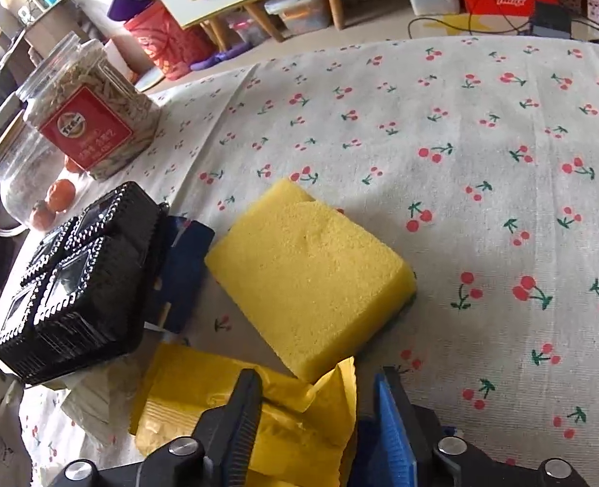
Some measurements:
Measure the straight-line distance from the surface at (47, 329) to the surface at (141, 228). 76 millimetres
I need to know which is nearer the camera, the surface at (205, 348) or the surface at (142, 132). the surface at (205, 348)
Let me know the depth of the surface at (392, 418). 88 millimetres
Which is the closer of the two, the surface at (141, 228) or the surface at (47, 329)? the surface at (47, 329)
